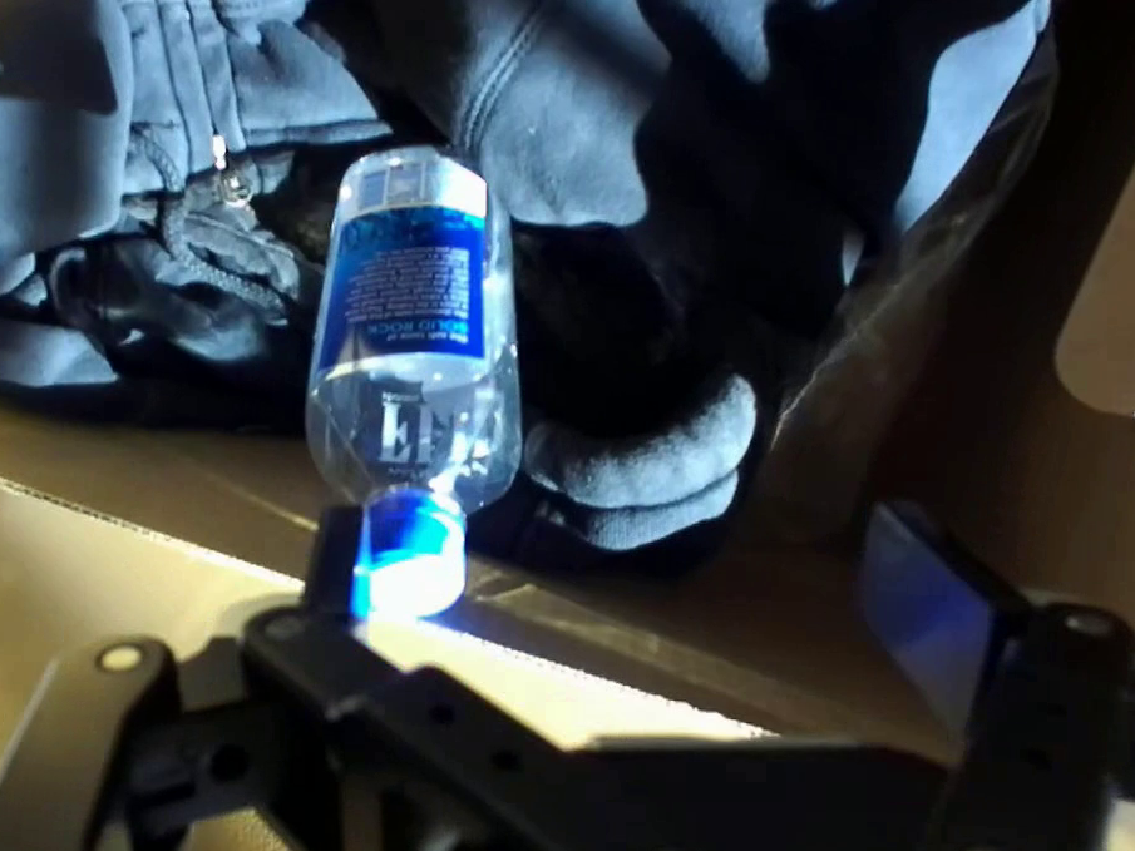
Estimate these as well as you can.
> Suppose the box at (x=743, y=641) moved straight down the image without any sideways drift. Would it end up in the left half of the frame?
no
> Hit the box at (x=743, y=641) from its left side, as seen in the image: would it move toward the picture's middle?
no
